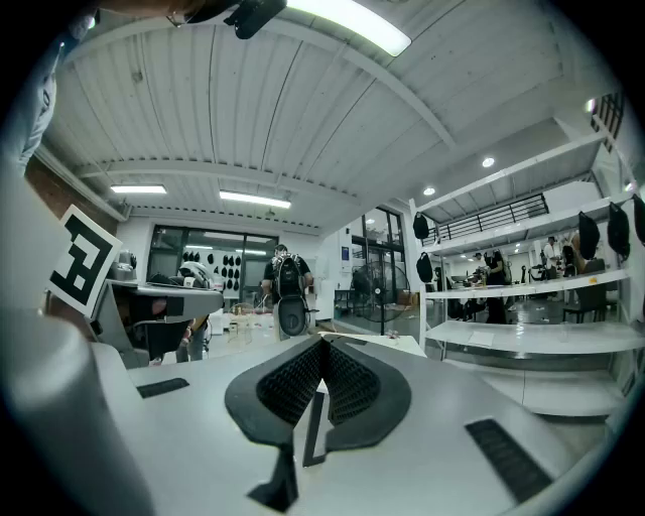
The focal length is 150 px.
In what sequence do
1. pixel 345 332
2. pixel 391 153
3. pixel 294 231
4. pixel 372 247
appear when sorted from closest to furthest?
pixel 391 153 < pixel 345 332 < pixel 294 231 < pixel 372 247

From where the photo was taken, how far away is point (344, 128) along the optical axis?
1.45 metres

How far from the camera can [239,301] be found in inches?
139.61

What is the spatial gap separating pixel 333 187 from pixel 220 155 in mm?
1932

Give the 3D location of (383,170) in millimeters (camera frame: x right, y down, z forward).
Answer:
(970, -1435, 2141)

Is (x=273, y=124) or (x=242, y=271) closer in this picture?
(x=273, y=124)

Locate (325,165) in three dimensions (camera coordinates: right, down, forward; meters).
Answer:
(0.030, -1.433, 2.089)

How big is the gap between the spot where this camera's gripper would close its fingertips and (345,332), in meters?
3.17

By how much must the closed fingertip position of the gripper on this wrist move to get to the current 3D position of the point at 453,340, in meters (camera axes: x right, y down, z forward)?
(1.042, 0.586, 0.798)

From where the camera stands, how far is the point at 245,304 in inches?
136.76

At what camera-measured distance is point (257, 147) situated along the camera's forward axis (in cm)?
166.0

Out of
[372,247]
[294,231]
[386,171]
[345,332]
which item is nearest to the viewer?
[386,171]

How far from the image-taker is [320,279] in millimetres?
3937

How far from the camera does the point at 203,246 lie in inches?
131.85

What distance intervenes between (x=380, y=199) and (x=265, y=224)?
9.628 ft

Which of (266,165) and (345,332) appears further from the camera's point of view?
(345,332)

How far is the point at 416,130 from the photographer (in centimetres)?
133.6

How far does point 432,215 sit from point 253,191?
2968mm

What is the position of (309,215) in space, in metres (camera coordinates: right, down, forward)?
(-0.334, -1.139, 3.752)

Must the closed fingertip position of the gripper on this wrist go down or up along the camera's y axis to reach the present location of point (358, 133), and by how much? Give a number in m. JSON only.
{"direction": "up", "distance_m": 1.599}

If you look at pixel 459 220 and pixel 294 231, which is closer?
pixel 459 220

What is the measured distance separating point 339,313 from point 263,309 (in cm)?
197.0

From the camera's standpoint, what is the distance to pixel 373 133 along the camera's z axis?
1.49 meters

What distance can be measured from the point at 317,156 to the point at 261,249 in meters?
2.94

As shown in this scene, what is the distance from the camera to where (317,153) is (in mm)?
1848

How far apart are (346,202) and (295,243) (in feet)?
6.38

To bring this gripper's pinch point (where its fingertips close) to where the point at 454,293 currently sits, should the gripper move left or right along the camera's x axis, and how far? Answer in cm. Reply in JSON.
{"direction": "right", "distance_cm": 106.5}
